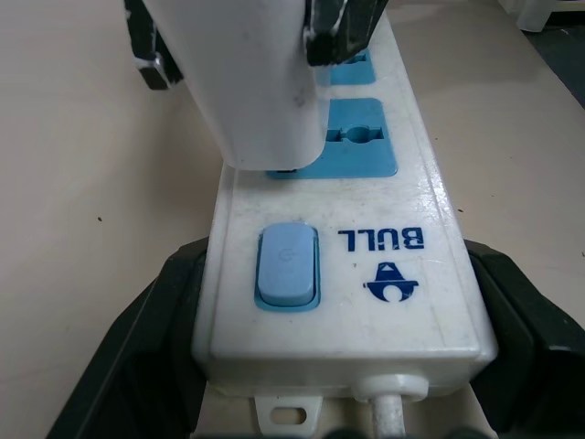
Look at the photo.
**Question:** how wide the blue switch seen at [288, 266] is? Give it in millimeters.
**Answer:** 13 mm

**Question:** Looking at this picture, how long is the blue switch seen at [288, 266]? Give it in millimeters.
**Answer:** 19 mm

